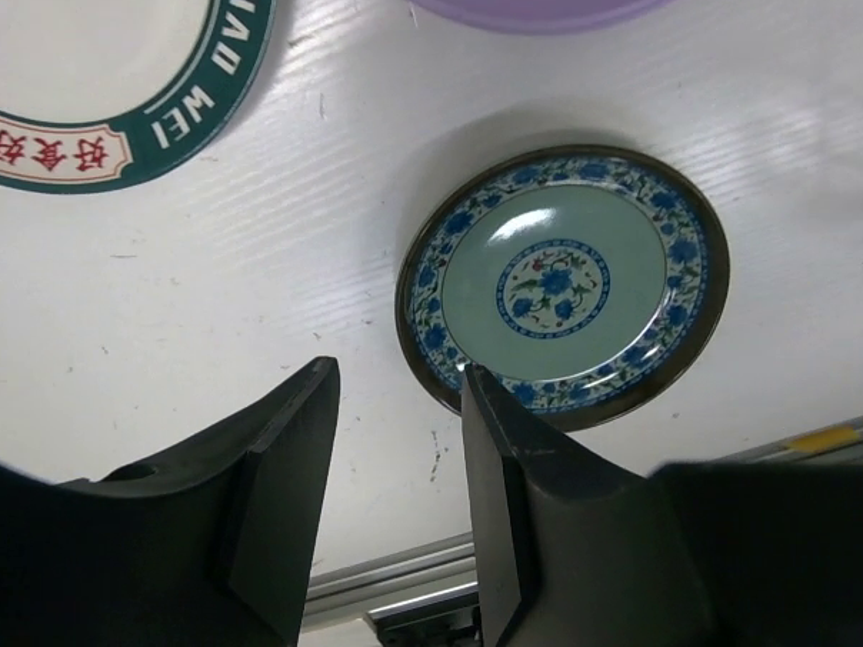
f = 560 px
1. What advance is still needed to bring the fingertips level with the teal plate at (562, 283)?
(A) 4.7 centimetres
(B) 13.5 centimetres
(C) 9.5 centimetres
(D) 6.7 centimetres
C
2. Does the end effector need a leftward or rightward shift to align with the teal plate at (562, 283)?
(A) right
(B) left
A
